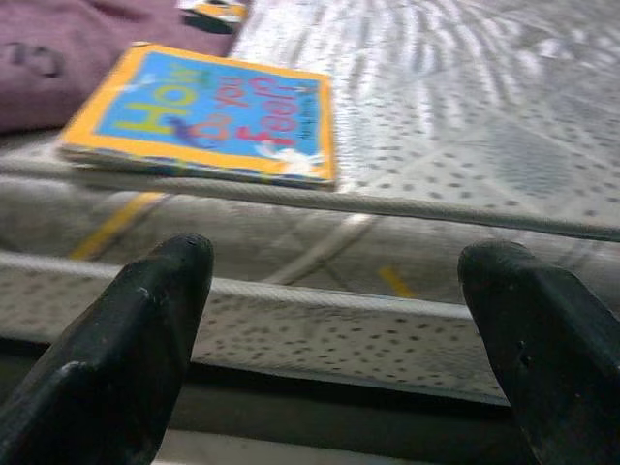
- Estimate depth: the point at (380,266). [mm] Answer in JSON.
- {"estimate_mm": 271}
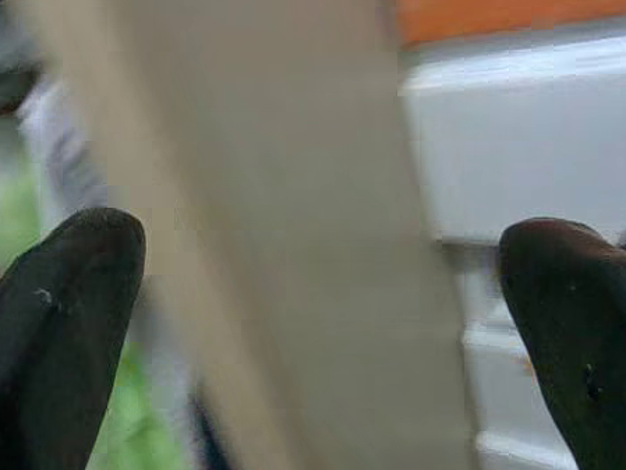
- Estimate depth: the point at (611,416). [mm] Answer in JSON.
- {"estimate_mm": 73}
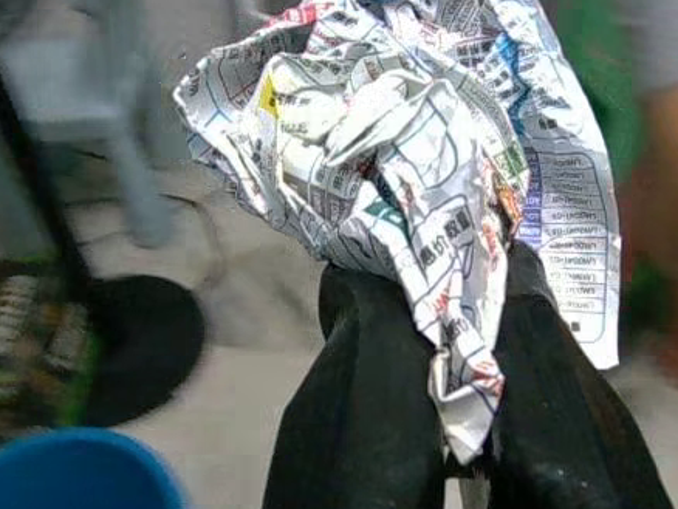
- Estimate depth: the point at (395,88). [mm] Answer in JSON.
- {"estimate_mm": 86}
